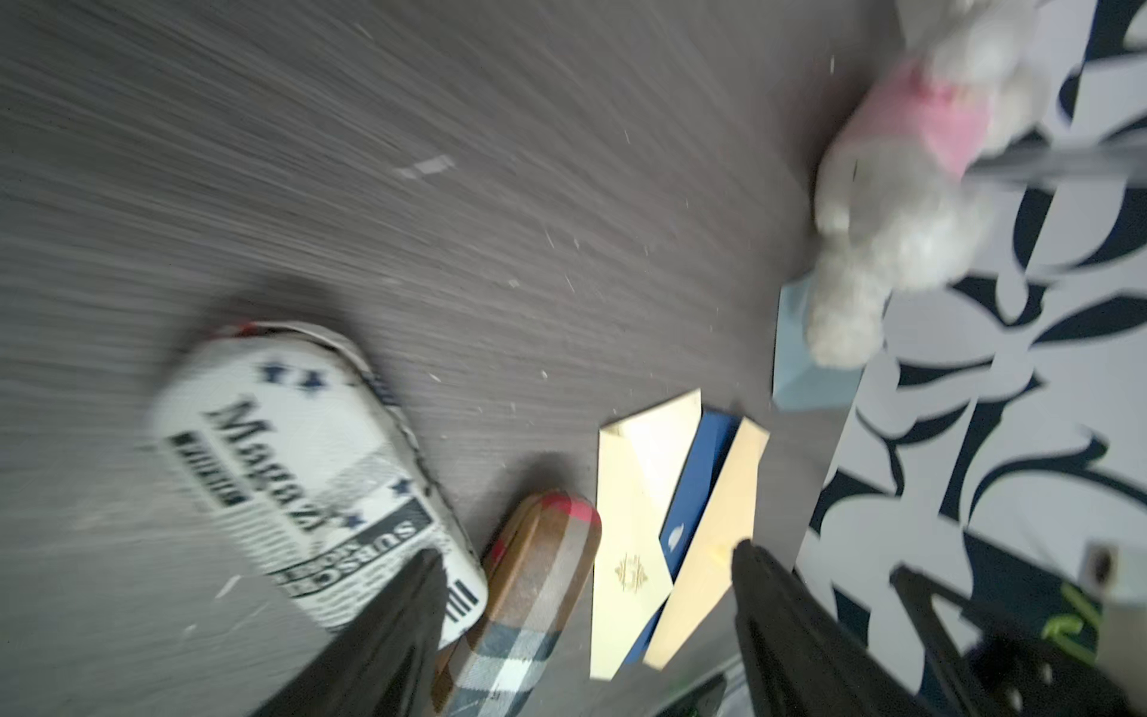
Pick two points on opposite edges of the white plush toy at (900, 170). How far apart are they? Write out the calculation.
Actual size ≈ 13.2 cm
Edge pixels: (835, 140), (991, 212)
Apparent size = √((991 - 835)² + (212 - 140)²) = 172 px
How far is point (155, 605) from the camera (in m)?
0.144
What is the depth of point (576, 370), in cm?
24.3
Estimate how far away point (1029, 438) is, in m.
0.531
